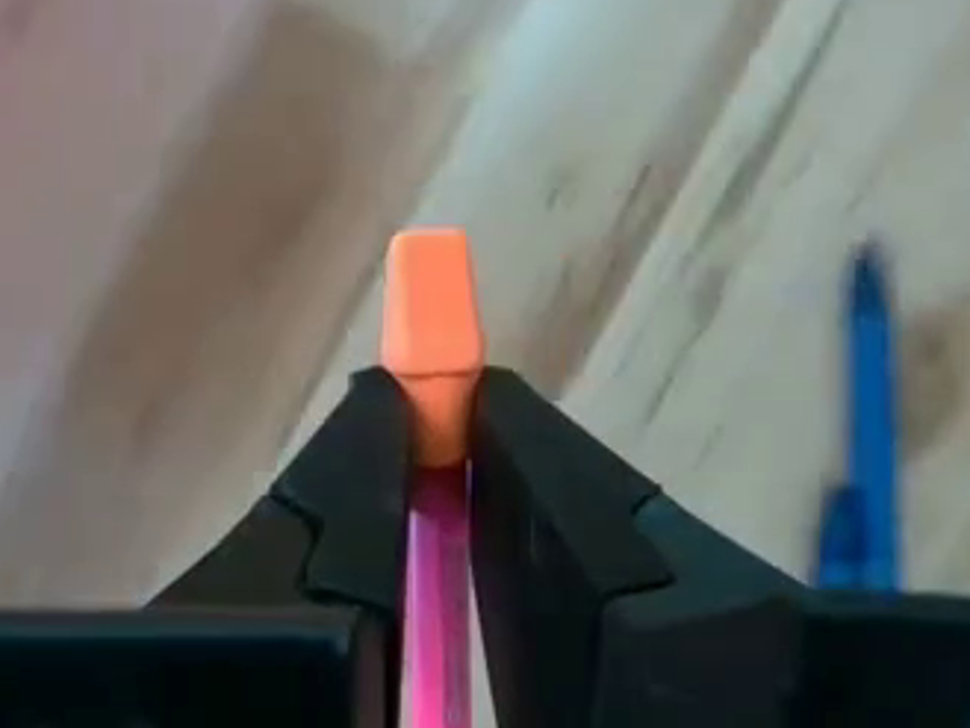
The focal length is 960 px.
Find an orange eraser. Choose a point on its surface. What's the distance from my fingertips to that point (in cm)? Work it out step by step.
Where the fingertips would meet: pixel (443, 423), depth ≈ 11.0 cm
Orange eraser: pixel (428, 308), depth ≈ 10.5 cm
Ahead = object depth - fingertip depth = 10.5 - 11.0 = -0.5 cm
Right of the fingertips ≈ -0.2 cm
Down from the fingertips ≈ -1.3 cm
Total distance = √(ahead² + right² + down²) = √((-0.5)² + (-0.2)² + (-1.3)²) = 1.4 cm
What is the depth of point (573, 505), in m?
0.073
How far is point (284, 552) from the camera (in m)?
0.066
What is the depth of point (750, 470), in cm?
19.1
